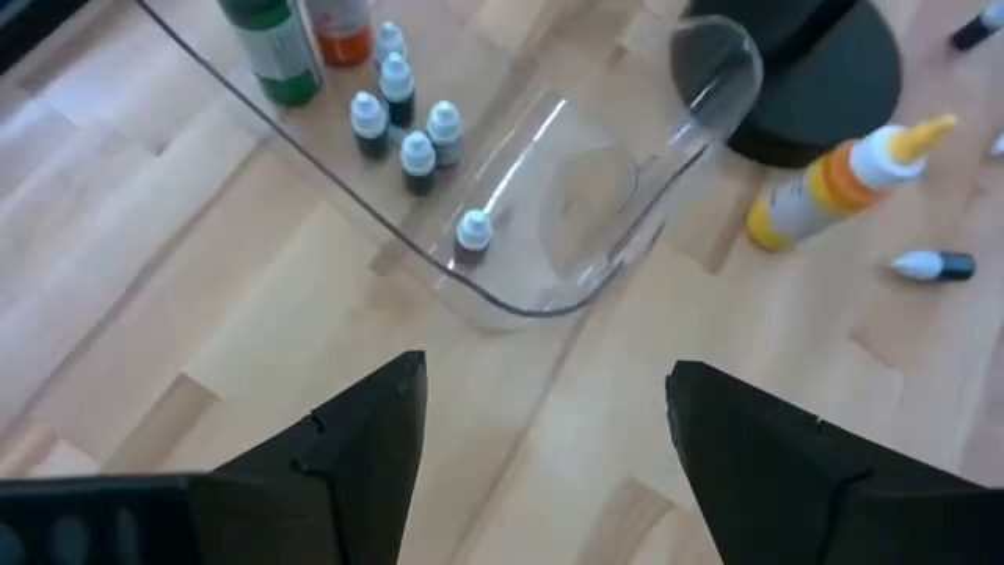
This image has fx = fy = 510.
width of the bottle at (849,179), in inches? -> I'd say 1.3 in.
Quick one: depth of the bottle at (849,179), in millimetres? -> 243 mm or so.
